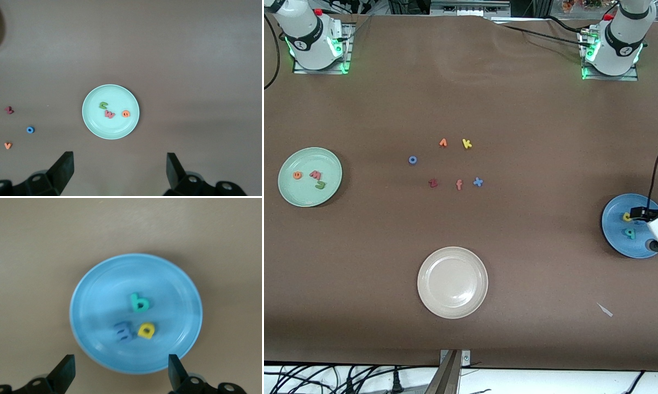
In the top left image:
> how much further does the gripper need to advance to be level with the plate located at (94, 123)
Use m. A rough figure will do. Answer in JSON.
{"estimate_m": 0.40}
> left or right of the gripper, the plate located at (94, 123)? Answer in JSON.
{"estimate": "left"}
